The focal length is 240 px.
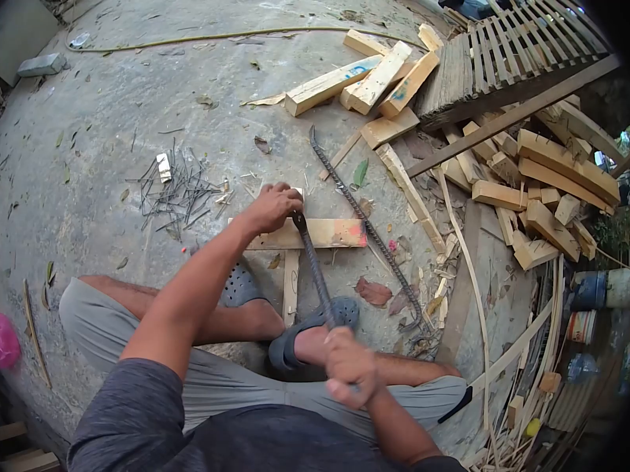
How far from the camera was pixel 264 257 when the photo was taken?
663 millimetres

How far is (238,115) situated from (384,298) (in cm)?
74.6

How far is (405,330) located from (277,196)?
58.2 cm

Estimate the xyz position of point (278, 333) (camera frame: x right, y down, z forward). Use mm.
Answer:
(-86, 236, 547)

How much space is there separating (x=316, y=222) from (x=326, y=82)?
1.554 ft

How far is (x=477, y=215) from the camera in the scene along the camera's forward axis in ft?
2.44

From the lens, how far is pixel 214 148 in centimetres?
64.9

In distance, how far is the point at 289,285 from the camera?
63.1 centimetres

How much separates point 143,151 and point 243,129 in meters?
0.34

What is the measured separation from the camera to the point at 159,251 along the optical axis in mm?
584

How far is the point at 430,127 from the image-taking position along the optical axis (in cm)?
80.2

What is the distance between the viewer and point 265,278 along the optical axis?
0.65m

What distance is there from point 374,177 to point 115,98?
102.4 centimetres

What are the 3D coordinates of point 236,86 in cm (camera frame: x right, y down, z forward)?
(-25.9, -51.9, 68.8)

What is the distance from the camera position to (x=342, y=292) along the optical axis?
70.0 centimetres

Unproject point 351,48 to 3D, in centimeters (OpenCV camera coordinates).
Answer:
(18.2, -81.3, 80.8)

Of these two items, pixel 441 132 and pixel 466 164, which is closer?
pixel 466 164

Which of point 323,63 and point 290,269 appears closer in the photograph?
point 290,269

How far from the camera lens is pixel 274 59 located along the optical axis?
2.411 ft

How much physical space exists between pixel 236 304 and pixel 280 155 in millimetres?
445

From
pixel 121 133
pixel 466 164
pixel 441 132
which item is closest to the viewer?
pixel 121 133

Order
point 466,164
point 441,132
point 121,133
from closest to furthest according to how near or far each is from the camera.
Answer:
1. point 121,133
2. point 466,164
3. point 441,132

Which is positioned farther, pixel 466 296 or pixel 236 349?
pixel 466 296
